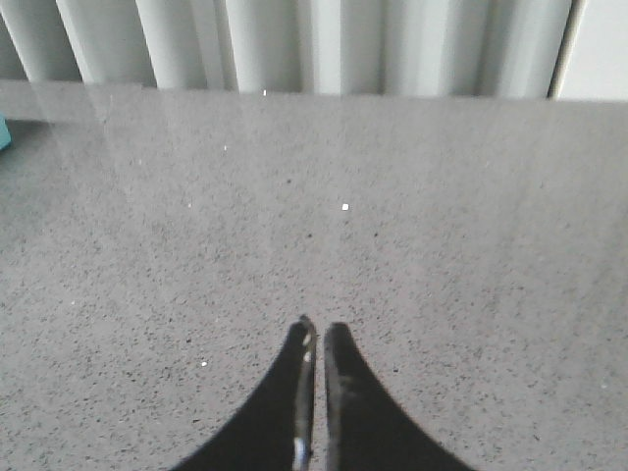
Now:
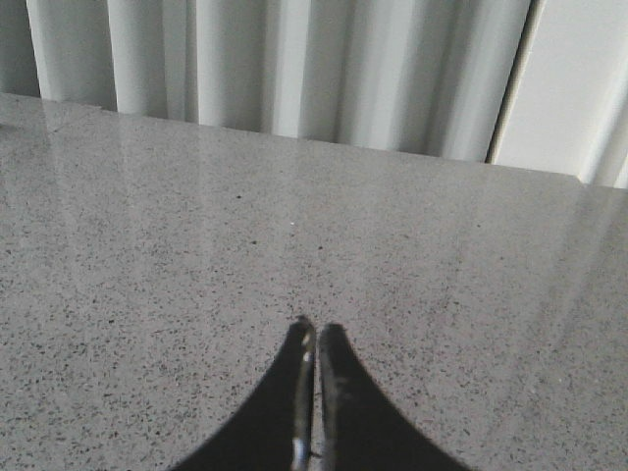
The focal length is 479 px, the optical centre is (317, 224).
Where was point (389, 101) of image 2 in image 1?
[436, 44]
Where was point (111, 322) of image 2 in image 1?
[188, 341]
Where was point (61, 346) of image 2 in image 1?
[149, 372]
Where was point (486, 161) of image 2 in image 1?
[548, 95]
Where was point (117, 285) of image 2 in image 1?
[188, 299]
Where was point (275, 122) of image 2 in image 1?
[316, 77]
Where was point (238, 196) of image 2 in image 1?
[289, 180]
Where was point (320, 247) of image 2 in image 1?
[376, 234]
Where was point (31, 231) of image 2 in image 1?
[102, 246]
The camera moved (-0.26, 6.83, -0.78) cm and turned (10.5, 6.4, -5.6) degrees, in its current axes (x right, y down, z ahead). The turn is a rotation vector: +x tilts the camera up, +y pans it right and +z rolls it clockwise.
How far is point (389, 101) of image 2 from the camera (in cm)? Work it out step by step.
Match in image 1: (436, 44)
Lens distortion: small
With the camera's turn undone = (436, 44) rotated by (-10.5, -6.4, 5.6) degrees = (388, 150)
Parallax in y = 150 - 101 = 49 px
Pixels from centre = 150 - 224 = -74 px
Depth = (focal length · move down - pixels from centre · move ahead) / parallax = (479 · 6.83 - (-74) · (-0.78)) / 49 = (3271.57 - 57.72) / 49 = 3213.85 / 49 = 65.6 cm
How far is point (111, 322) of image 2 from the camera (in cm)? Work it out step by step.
Match in image 1: (188, 341)
Lens distortion: small
With the camera's turn undone = (188, 341) rotated by (-10.5, -6.4, 5.6) degrees = (101, 429)
Parallax in y = 429 - 322 = 107 px
Pixels from centre = 429 - 224 = 205 px
Depth = (focal length · move down - pixels from centre · move ahead) / parallax = (479 · 6.83 - 205 · (-0.78)) / 107 = (3271.57 - (-159.9)) / 107 = 3431.47 / 107 = 32.1 cm
